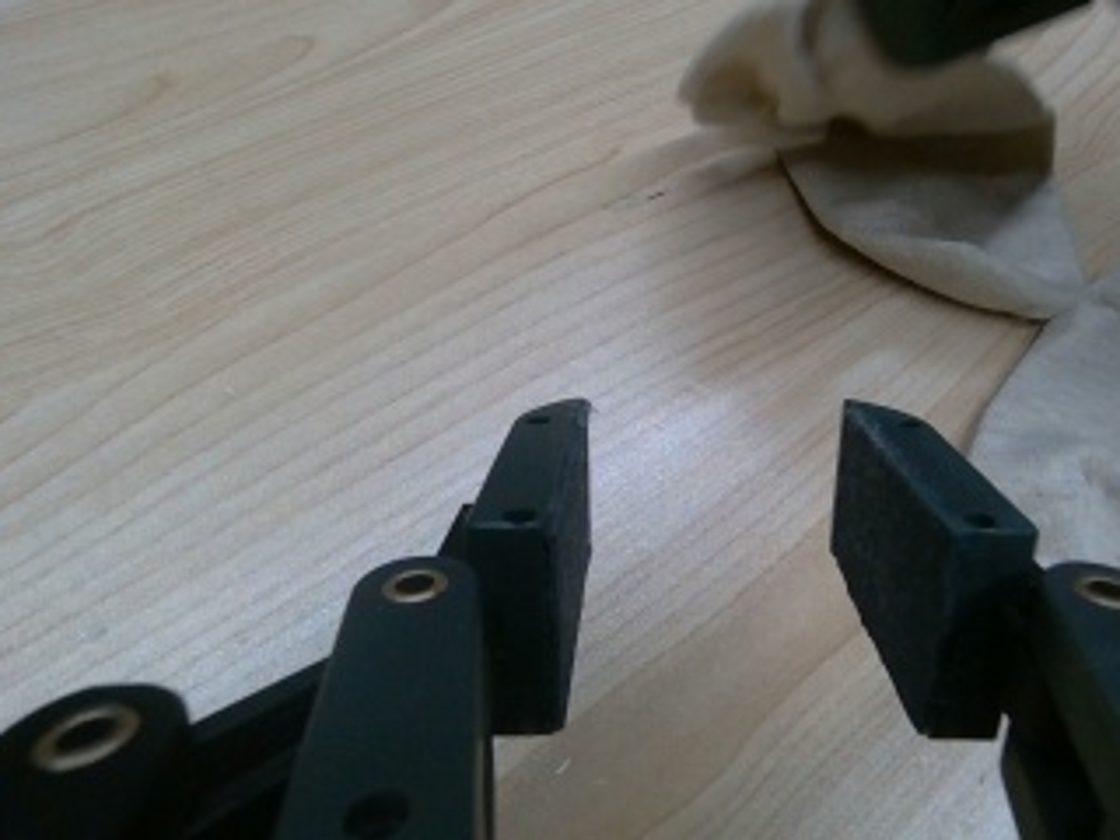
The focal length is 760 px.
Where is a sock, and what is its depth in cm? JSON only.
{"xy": [915, 148], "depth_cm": 22.0}
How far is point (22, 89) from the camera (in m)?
0.208
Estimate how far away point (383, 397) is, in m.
0.165
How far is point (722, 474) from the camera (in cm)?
16.2
